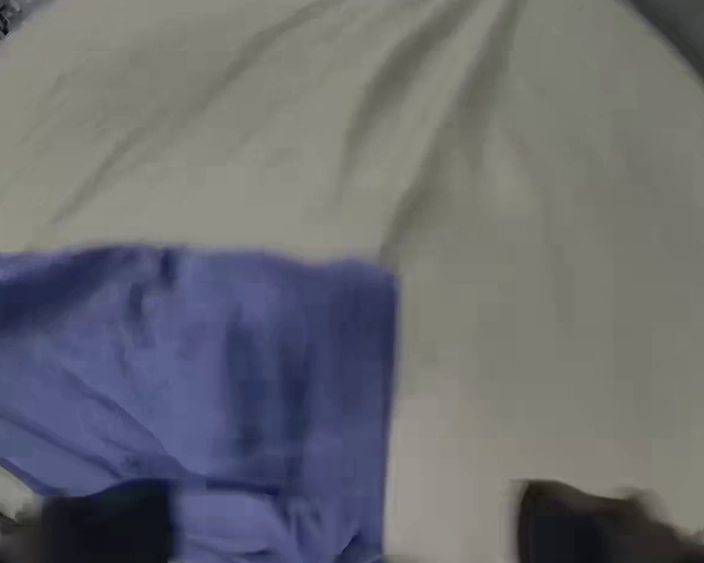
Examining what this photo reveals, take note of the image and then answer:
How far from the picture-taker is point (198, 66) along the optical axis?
26.9 centimetres

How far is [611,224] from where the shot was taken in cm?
20.0

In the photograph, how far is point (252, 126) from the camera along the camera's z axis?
0.751 ft

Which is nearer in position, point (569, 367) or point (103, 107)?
point (569, 367)

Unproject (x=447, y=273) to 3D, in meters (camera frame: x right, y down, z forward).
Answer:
(0.053, -0.005, 0.186)

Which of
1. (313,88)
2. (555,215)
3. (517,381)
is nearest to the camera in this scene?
(517,381)

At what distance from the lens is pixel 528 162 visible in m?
0.21

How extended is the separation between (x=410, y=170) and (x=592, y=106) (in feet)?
0.70

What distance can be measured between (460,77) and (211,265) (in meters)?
0.24

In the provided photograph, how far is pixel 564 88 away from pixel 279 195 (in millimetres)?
279

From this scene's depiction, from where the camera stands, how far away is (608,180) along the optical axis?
214 mm

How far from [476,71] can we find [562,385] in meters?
0.26

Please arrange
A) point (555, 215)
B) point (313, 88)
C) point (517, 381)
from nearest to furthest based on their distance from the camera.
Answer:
point (517, 381), point (555, 215), point (313, 88)

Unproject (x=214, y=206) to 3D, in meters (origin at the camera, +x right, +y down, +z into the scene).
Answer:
(-0.086, -0.049, 0.205)

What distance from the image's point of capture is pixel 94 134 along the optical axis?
0.810 feet

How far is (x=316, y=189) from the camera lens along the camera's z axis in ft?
0.68

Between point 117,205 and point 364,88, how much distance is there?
0.665 feet

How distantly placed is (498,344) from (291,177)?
0.516 feet

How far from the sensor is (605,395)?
6.31 inches

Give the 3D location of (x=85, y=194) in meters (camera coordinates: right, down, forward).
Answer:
(-0.212, -0.077, 0.218)

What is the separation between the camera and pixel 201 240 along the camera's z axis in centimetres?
19.6

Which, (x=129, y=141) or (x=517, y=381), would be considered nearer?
(x=517, y=381)
